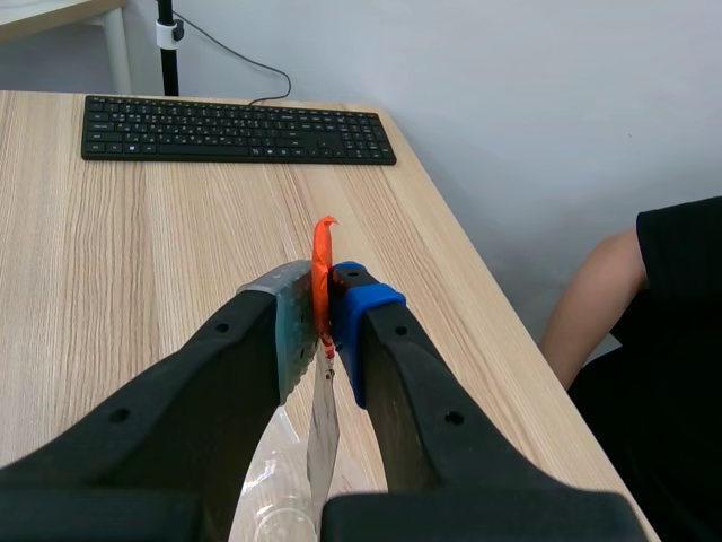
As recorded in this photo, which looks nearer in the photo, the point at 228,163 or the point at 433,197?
the point at 228,163

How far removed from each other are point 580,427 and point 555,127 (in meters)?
0.450

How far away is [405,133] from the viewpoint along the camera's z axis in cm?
78.1

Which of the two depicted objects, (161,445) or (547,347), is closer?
(161,445)

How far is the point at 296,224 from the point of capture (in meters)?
0.544

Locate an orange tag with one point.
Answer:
(324, 265)

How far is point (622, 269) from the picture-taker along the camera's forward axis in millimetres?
595

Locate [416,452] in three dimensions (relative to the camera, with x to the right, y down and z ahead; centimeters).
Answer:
(0.7, 2.7, 6.4)

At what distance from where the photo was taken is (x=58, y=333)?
38.5 centimetres

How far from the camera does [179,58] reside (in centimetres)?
86.0

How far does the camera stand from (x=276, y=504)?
34.4 centimetres

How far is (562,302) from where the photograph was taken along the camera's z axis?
646 millimetres

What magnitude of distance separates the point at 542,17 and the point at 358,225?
0.384 m

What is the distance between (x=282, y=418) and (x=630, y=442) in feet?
1.570

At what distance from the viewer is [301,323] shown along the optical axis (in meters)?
0.118

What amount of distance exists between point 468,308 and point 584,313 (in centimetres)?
20.9

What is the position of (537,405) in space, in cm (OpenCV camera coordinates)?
(17.9, 14.5, 46.3)

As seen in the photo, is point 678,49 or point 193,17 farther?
point 193,17
